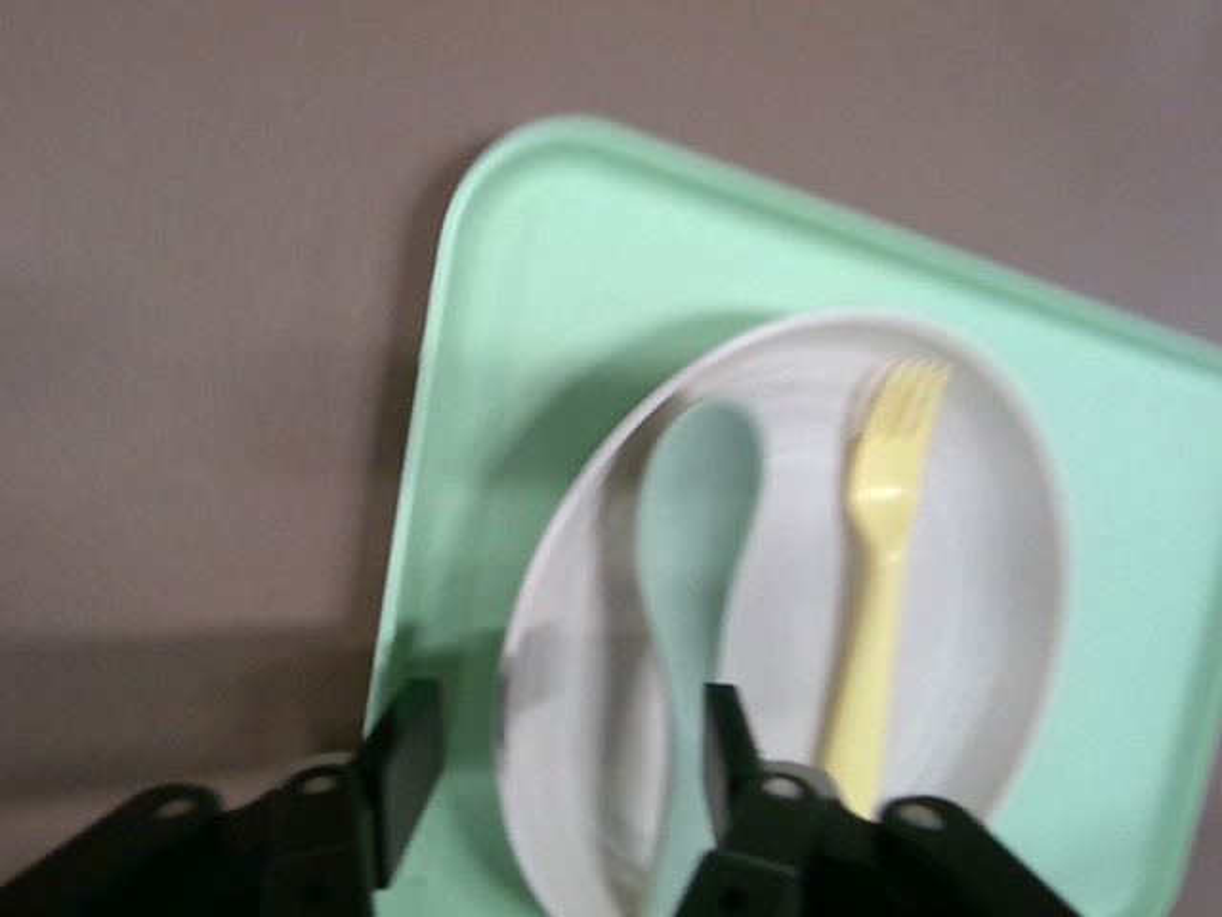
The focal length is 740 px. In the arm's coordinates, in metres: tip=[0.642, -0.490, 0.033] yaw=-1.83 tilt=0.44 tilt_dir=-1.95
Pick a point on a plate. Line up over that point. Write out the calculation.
Plate: at (583, 696)
Spot straight below the gripper: (532, 699)
Gap right in the image ~ 0.016 m
Gap up in the image ~ -0.004 m
Image right, in the arm's axes = (cos(yaw), sin(yaw)) = (cos(-1.83), sin(-1.83)) = (-0.256, -0.967)
Image up, in the arm's axes = (-sin(yaw), cos(yaw)) = (0.967, -0.256)
Move = gap right * image right + gap up * image up = 0.016 * (-0.256, -0.967) + (-0.004) * (0.967, -0.256) = (-0.008, -0.014) m
Goal = tip + move = (0.642, -0.490) + (-0.008, -0.014) = (0.634, -0.504) m
Length of the move = sqrt((-0.008)**2 + (-0.014)**2) = 0.016 m
Lined up before the move (within 0.02 m)? 0.016 < 0.02, so yes
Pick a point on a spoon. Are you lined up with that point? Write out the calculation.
Spoon: at (701, 469)
Spot straight below the gripper: (532, 699)
Gap right in the image ~ 0.039 m
Gap up in the image ~ 0.058 m
Image right, in the arm's axes = (cos(yaw), sin(yaw)) = (cos(-1.83), sin(-1.83)) = (-0.256, -0.967)
Image up, in the arm's axes = (-sin(yaw), cos(yaw)) = (0.967, -0.256)
Move = gap right * image right + gap up * image up = 0.039 * (-0.256, -0.967) + 0.058 * (0.967, -0.256) = (0.046, -0.053) m
Goal = tip + move = (0.642, -0.490) + (0.046, -0.053) = (0.688, -0.543) m
Length of the move = sqrt(0.046**2 + (-0.053)**2) = 0.070 m
Lined up (within 0.02 m)? 0.070 >= 0.02, so no
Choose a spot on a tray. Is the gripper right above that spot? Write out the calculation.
Tray: at (604, 253)
Spot straight below the gripper: (532, 699)
Gap right in the image ~ 0.025 m
Gap up in the image ~ 0.111 m
Image right, in the arm's axes = (cos(yaw), sin(yaw)) = (cos(-1.83), sin(-1.83)) = (-0.256, -0.967)
Image up, in the arm's axes = (-sin(yaw), cos(yaw)) = (0.967, -0.256)
Move = gap right * image right + gap up * image up = 0.025 * (-0.256, -0.967) + 0.111 * (0.967, -0.256) = (0.101, -0.053) m
Goal = tip + move = (0.642, -0.490) + (0.101, -0.053) = (0.743, -0.543) m
Length of the move = sqrt(0.101**2 + (-0.053)**2) = 0.114 m
Lined up (within 0.02 m)? 0.114 >= 0.02, so no
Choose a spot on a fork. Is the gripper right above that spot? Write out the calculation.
Fork: at (888, 453)
Spot straight below the gripper: (532, 699)
Gap right in the image ~ 0.116 m
Gap up in the image ~ 0.055 m
Image right, in the arm's axes = (cos(yaw), sin(yaw)) = (cos(-1.83), sin(-1.83)) = (-0.256, -0.967)
Image up, in the arm's axes = (-sin(yaw), cos(yaw)) = (0.967, -0.256)
Move = gap right * image right + gap up * image up = 0.116 * (-0.256, -0.967) + 0.055 * (0.967, -0.256) = (0.023, -0.126) m
Goal = tip + move = (0.642, -0.490) + (0.023, -0.126) = (0.665, -0.616) m
Length of the move = sqrt(0.023**2 + (-0.126)**2) = 0.128 m
Lined up (within 0.02 m)? 0.128 >= 0.02, so no
